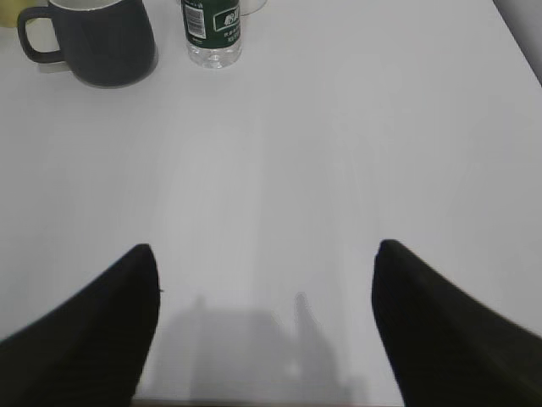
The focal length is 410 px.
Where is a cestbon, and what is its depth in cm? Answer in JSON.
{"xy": [212, 29], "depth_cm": 39.3}
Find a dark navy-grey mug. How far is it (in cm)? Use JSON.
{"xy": [97, 43], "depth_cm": 36.0}
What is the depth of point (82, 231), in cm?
30.7
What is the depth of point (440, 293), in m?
0.09
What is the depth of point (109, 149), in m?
0.35
